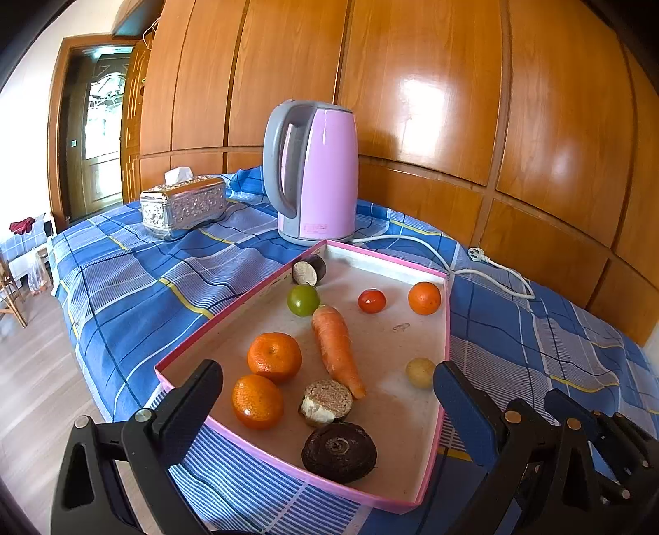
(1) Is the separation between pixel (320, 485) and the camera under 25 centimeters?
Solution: Yes.
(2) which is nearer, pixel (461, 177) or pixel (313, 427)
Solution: Pixel (313, 427).
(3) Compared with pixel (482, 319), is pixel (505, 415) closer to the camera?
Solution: Yes.
